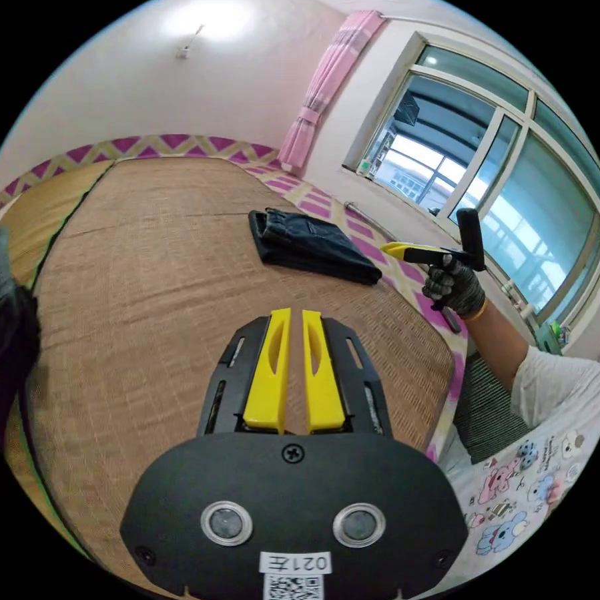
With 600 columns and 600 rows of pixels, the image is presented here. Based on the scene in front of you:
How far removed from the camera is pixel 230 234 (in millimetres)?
485

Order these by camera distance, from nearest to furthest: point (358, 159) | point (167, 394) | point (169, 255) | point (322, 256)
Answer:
point (167, 394)
point (169, 255)
point (322, 256)
point (358, 159)

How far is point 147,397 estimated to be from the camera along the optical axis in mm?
174

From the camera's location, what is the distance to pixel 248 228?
1.774ft

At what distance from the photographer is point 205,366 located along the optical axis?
0.774 feet

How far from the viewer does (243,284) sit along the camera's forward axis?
0.370 meters

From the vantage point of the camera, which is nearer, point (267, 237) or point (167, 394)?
point (167, 394)

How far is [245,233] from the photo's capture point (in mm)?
514

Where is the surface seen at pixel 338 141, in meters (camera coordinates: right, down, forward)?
(0.302, -1.285, 1.194)

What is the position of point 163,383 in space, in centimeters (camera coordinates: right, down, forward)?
(-18.3, 10.9, 19.6)

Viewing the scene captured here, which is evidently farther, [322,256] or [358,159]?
[358,159]

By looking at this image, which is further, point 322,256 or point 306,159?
point 306,159

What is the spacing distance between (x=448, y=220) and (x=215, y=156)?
1.875 meters

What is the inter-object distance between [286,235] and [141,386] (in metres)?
0.418

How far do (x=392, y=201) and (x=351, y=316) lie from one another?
3.539 ft

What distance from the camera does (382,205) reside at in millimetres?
1137

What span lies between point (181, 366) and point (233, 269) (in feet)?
0.766

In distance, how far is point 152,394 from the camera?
0.591ft

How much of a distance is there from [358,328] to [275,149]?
1.961 metres

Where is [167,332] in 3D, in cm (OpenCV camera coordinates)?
(-20.4, 4.8, 24.4)

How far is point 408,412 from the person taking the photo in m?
0.296

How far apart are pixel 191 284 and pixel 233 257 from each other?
0.421 ft

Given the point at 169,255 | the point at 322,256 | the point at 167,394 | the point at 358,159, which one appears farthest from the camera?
the point at 358,159
